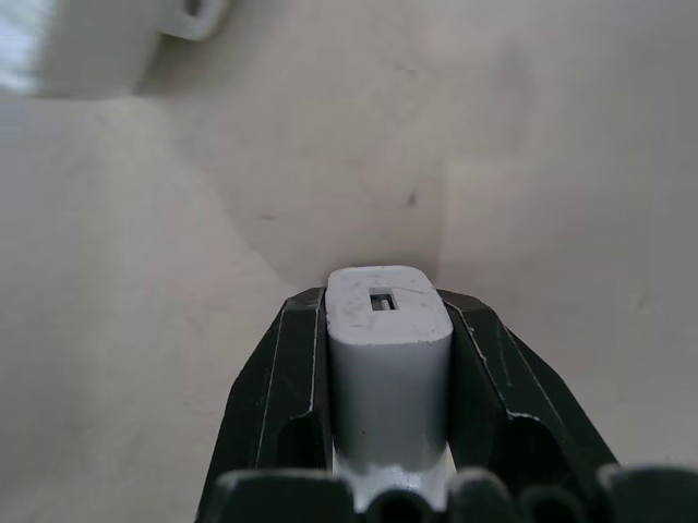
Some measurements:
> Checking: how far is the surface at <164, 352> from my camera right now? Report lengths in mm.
120 millimeters
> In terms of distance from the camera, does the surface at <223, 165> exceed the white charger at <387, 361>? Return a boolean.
true
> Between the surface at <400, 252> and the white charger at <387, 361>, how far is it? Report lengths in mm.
42 millimeters
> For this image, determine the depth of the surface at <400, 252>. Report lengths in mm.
108 millimeters
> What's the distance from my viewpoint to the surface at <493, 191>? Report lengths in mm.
103 millimeters
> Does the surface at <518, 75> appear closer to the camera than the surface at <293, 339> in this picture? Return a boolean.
false
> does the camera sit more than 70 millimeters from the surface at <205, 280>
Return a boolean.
true
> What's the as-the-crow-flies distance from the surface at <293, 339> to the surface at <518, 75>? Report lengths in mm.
75 millimeters
